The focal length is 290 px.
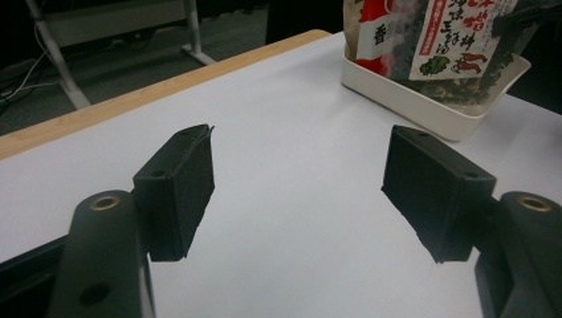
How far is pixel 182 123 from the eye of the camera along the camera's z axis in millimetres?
388

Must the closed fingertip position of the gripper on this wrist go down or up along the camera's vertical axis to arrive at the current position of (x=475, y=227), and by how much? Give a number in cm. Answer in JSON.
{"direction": "down", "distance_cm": 2.4}

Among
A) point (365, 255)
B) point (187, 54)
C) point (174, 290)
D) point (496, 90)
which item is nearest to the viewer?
point (174, 290)

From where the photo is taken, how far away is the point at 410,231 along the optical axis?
11.66 inches

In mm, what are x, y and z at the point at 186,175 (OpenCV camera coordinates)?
(-27, 5, 81)

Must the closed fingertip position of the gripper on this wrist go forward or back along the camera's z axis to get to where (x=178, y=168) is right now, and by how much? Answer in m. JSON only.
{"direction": "back", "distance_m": 0.031}

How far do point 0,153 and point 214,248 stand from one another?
292 mm

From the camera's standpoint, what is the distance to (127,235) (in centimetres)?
6.0

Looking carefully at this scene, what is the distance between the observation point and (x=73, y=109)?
1.43m

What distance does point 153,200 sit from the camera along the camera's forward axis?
73 mm

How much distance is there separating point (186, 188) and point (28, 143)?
1.309 ft

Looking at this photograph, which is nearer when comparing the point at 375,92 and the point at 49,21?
the point at 375,92

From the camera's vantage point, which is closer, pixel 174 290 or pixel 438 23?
pixel 174 290

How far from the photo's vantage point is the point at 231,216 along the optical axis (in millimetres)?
291

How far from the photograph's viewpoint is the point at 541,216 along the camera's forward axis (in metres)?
0.07

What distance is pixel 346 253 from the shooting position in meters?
0.27

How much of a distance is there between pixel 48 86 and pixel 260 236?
72.32 inches

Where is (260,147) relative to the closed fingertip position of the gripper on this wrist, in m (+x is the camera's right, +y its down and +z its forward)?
(-0.031, -0.010, 0.260)

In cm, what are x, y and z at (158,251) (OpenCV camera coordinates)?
(-3.4, 2.5, 7.8)

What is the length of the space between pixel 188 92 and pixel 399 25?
1.033 ft

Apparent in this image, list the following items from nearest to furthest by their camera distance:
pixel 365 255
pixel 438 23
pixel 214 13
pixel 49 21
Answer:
pixel 365 255 → pixel 438 23 → pixel 49 21 → pixel 214 13

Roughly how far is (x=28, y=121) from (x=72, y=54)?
2.077 ft

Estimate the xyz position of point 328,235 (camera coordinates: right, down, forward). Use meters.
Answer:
(0.046, 0.075, 0.284)

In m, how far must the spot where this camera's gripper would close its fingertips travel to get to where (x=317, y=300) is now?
0.18

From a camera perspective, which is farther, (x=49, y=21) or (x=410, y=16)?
(x=49, y=21)

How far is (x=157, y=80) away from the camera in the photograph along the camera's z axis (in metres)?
1.68

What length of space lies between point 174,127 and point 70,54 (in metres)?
1.89
